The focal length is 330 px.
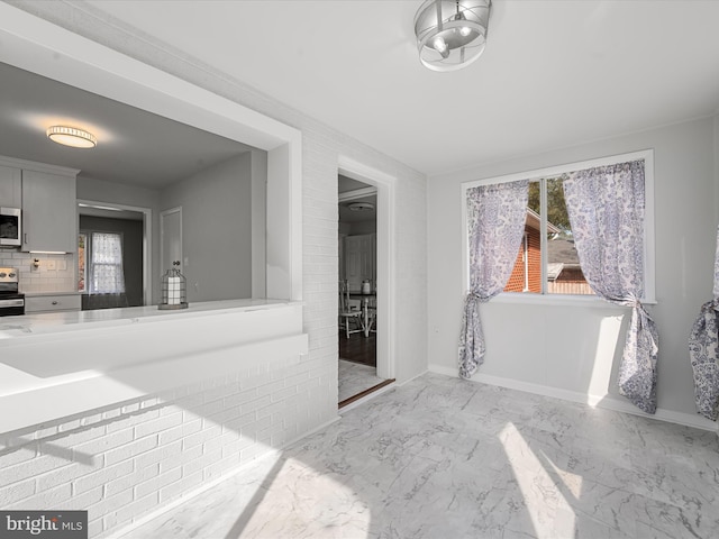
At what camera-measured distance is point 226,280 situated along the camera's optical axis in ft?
11.5

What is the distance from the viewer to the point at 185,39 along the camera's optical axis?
1.81m

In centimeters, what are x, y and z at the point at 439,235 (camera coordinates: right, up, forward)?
(102, 43, 421)

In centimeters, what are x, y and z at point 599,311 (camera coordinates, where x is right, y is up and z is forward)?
(229, -40, 317)

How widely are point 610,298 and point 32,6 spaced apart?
14.2 ft

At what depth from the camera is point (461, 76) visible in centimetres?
215

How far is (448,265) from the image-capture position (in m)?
4.14

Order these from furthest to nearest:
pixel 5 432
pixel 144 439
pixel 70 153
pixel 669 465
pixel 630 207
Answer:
1. pixel 70 153
2. pixel 630 207
3. pixel 669 465
4. pixel 144 439
5. pixel 5 432

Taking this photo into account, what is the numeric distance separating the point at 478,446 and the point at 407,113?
103 inches

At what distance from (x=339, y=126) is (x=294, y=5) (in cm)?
132

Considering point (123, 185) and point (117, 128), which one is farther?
point (123, 185)

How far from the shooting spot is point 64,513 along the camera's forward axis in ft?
4.97

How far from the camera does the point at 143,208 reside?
5.12 metres

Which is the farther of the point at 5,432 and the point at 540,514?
the point at 540,514

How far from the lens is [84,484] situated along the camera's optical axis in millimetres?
1566

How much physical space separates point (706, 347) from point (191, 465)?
3.69 meters

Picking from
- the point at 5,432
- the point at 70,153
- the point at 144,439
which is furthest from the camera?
the point at 70,153

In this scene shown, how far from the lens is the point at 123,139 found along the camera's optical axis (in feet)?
11.1

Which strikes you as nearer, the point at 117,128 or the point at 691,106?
the point at 691,106

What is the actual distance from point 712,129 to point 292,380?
387 cm

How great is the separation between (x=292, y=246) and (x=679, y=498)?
2.82m

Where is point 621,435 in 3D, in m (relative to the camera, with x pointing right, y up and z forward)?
(2.06, -1.30, 2.61)

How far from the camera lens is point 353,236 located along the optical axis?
8.53 meters
